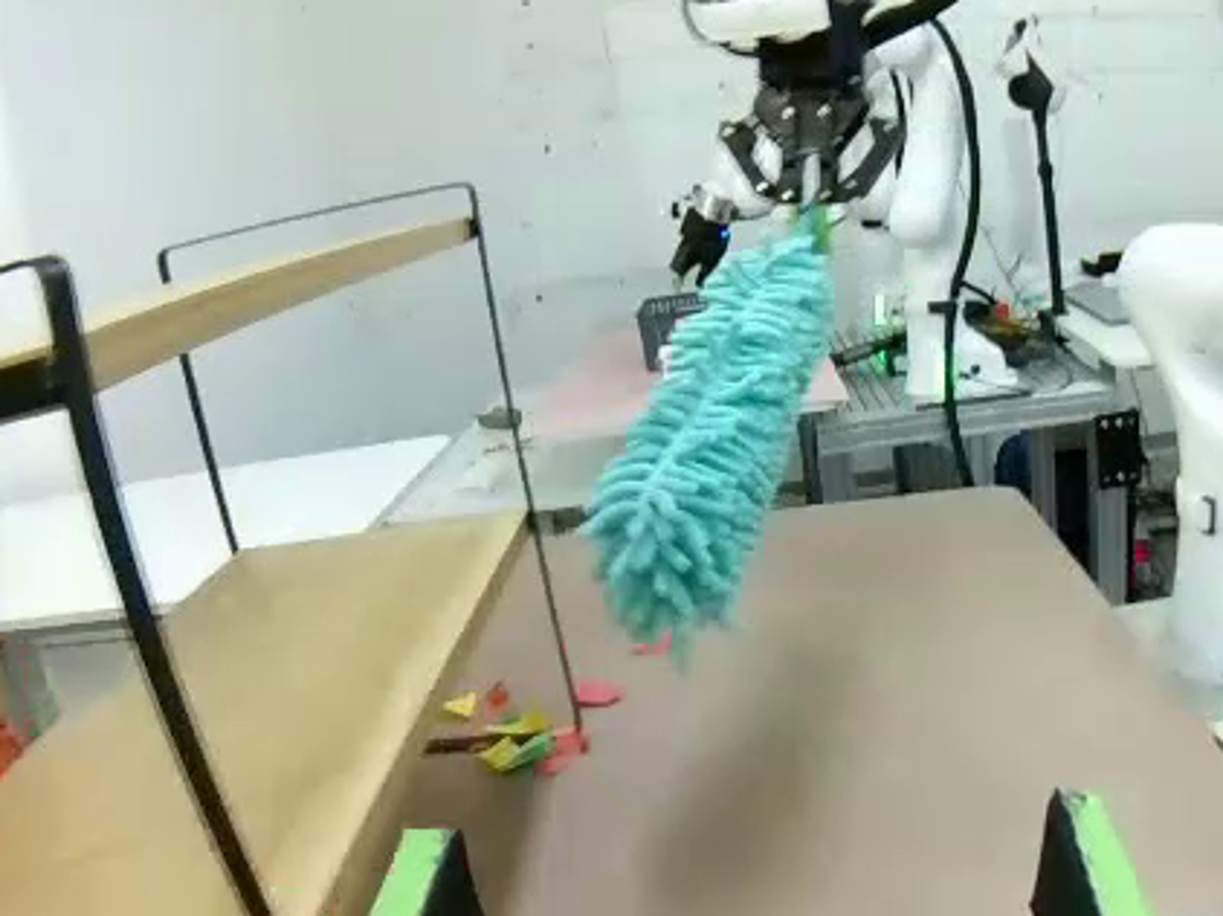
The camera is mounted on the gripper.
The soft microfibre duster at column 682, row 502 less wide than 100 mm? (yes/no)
yes
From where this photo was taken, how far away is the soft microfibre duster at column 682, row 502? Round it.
approximately 18 in
